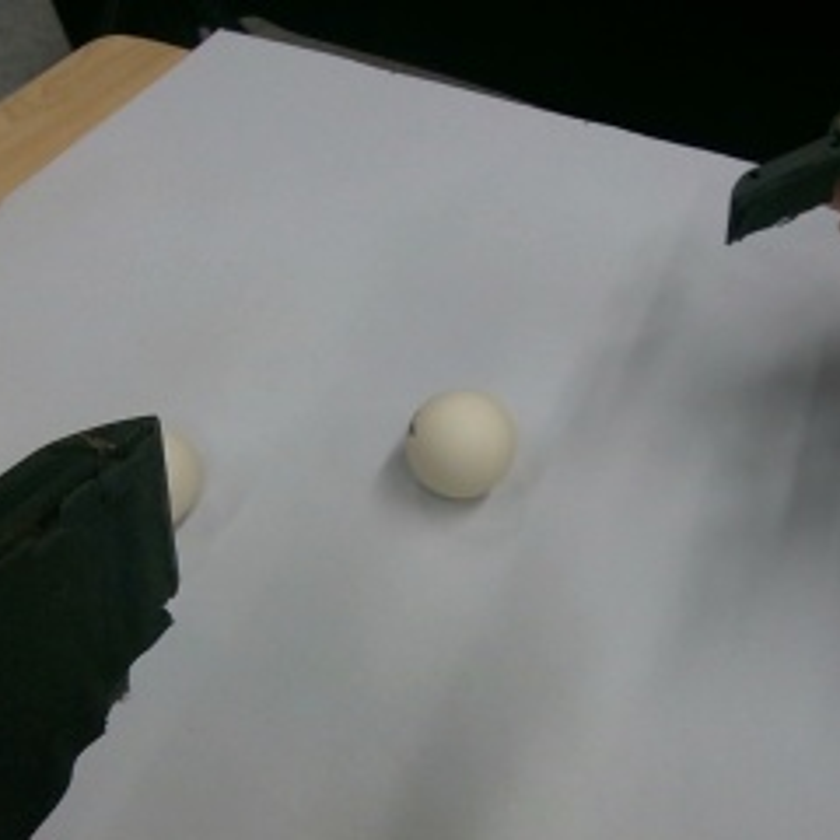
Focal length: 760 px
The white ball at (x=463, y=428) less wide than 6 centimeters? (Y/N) Y
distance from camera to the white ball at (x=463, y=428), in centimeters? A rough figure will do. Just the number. 27
